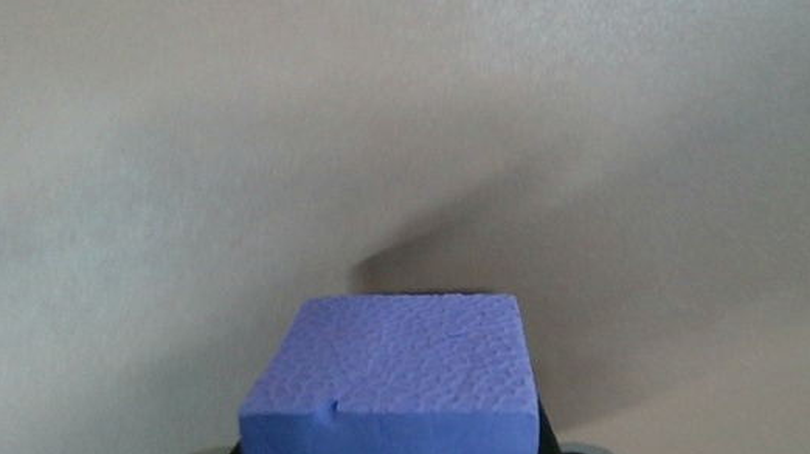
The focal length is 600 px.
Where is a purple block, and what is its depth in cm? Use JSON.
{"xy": [388, 422], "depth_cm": 11.5}
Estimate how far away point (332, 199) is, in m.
0.180
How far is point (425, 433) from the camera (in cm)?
11.5
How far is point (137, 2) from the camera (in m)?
0.171
